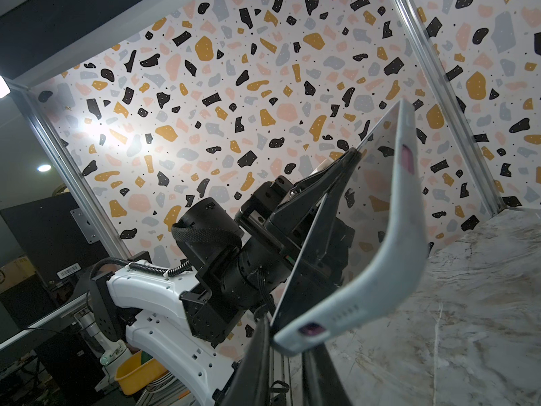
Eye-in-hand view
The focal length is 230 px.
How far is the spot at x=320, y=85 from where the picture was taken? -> 66.8 centimeters
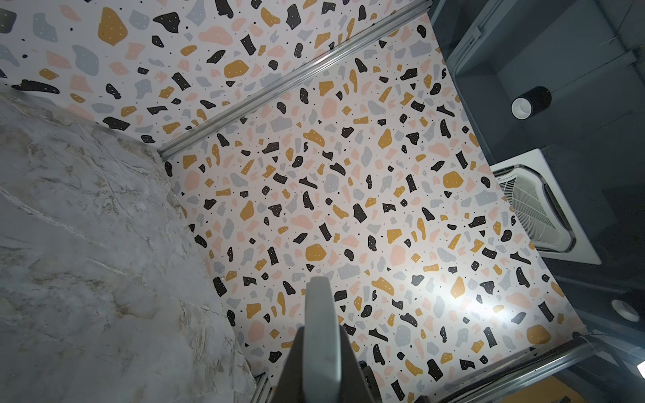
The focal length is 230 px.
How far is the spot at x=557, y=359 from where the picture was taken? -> 62.7 centimeters
